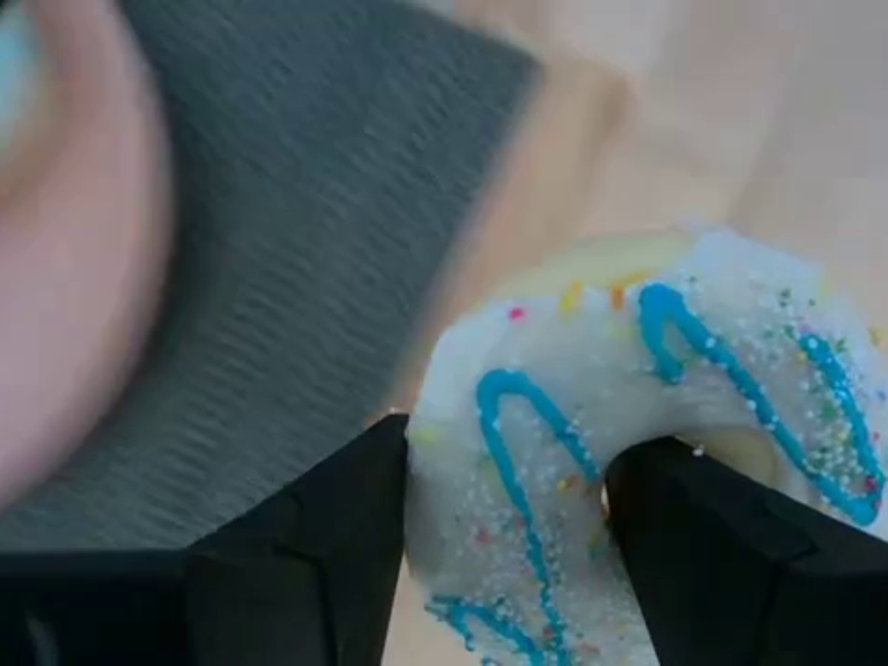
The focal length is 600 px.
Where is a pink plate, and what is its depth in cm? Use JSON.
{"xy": [12, 280], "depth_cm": 17.5}
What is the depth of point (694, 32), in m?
0.178
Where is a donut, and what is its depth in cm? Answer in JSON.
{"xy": [681, 333], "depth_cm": 7.6}
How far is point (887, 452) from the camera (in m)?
0.085
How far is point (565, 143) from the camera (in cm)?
17.9
